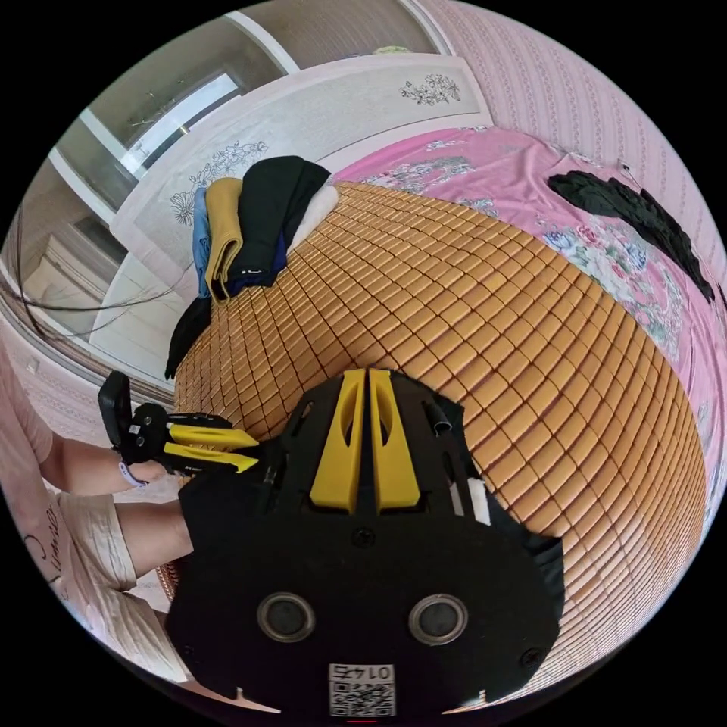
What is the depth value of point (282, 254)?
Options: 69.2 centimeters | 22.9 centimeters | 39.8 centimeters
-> 39.8 centimeters
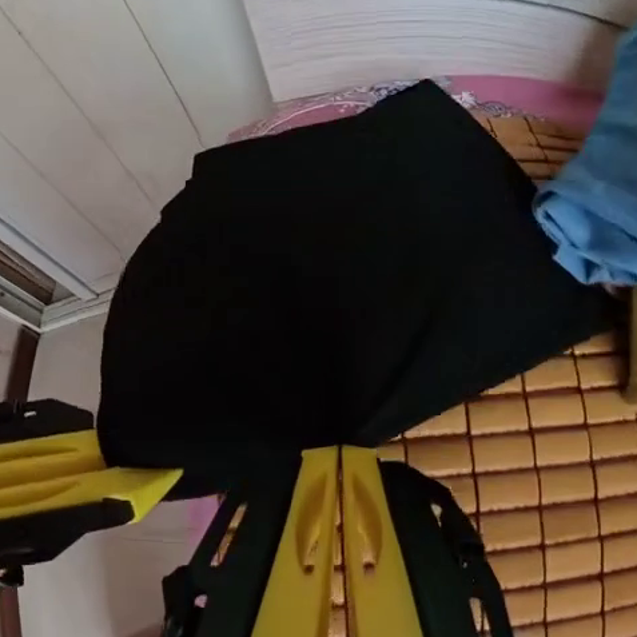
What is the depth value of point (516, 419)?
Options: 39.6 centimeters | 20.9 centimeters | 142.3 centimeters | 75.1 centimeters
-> 20.9 centimeters
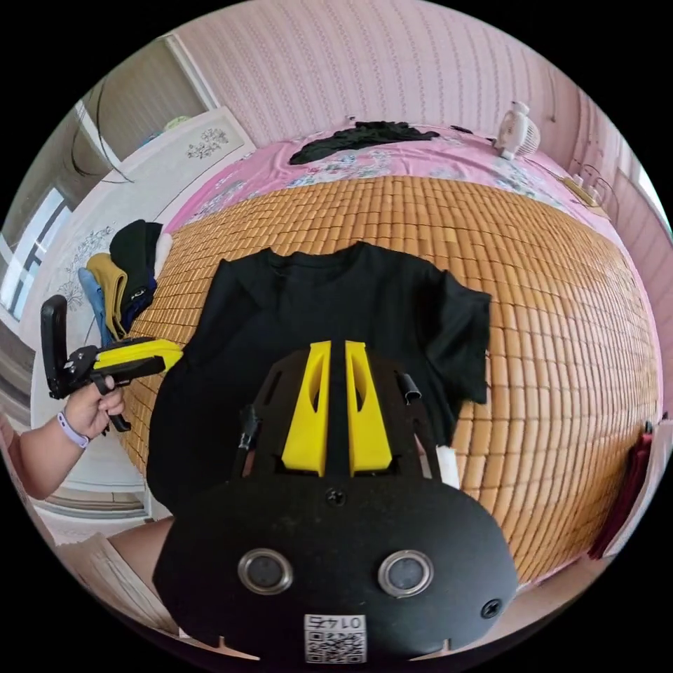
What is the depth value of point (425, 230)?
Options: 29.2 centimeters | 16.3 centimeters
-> 29.2 centimeters
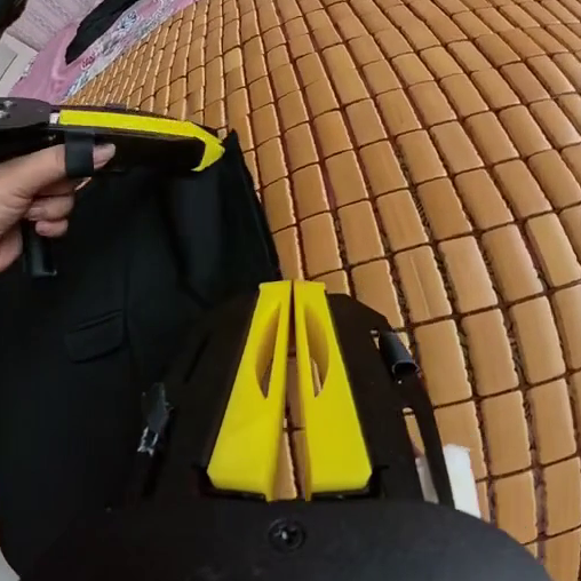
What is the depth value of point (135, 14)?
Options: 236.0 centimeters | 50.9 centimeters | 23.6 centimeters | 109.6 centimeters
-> 50.9 centimeters
